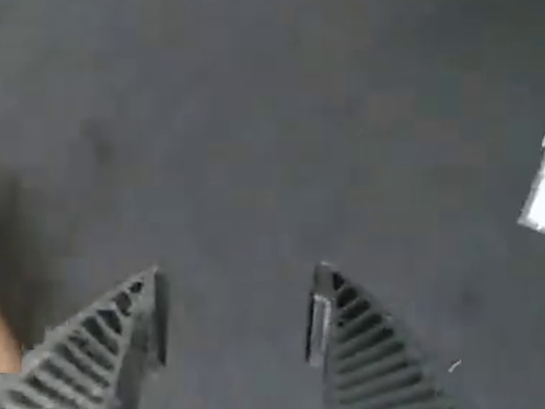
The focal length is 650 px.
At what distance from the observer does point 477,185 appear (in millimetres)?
238

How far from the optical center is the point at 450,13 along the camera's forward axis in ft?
0.784

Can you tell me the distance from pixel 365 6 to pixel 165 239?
0.397 feet

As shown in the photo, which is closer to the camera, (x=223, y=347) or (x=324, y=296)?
(x=324, y=296)

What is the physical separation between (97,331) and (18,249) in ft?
0.636

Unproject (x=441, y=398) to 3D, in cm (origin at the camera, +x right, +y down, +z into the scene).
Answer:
(2.5, 2.8, 9.6)

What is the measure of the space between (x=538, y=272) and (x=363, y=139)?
7.7 cm

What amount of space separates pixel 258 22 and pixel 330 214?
0.268 feet

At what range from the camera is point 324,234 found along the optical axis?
0.252 m

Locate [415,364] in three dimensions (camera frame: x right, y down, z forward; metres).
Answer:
(0.023, 0.025, 0.104)

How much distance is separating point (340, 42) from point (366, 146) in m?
0.041

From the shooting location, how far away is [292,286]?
25.6 centimetres

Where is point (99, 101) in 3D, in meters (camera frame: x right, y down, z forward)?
(-0.075, -0.044, 0.278)

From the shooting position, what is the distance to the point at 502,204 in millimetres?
236

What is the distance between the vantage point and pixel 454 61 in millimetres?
239

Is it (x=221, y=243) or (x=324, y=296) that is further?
(x=221, y=243)

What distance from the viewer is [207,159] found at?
26.4 cm

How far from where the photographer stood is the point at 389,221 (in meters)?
0.246

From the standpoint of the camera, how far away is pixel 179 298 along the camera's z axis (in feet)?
0.882

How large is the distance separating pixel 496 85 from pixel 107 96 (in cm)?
15.5
